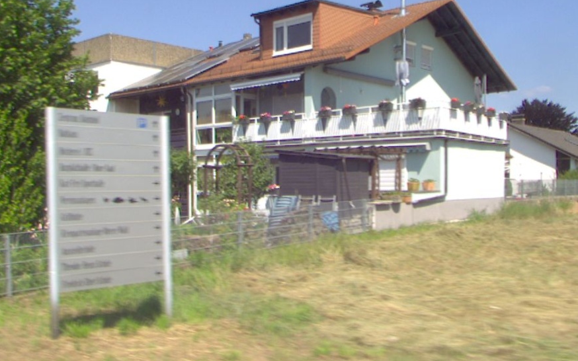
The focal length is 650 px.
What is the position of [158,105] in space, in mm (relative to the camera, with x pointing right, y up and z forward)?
(-6827, 3745, 33805)

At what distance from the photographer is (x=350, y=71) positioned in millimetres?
26476

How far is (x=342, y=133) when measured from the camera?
937 inches

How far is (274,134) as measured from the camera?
2607cm

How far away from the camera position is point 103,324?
6944 mm

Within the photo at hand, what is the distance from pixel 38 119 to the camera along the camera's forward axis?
12834 millimetres

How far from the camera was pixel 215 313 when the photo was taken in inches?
329

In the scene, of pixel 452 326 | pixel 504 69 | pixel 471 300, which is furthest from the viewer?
pixel 504 69

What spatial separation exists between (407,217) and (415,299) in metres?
9.75

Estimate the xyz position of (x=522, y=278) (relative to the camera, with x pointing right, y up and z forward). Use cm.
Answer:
(378, -154, 1061)

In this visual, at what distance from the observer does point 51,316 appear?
25.4 ft

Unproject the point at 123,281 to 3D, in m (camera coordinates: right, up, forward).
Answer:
(-1.78, -1.05, 6.87)

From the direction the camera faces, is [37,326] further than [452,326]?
No

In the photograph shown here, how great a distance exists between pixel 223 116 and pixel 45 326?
24.1 meters

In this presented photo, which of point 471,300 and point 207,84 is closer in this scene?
point 471,300

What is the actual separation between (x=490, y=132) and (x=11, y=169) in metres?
17.8

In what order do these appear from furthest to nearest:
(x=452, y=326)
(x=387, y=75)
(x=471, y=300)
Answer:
(x=387, y=75) > (x=471, y=300) > (x=452, y=326)

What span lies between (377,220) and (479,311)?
9138 mm

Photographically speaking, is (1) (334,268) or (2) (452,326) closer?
(2) (452,326)

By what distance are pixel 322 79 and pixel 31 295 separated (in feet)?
57.8

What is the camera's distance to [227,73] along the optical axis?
93.8 feet

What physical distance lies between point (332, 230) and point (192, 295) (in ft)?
21.9

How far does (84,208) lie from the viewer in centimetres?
656
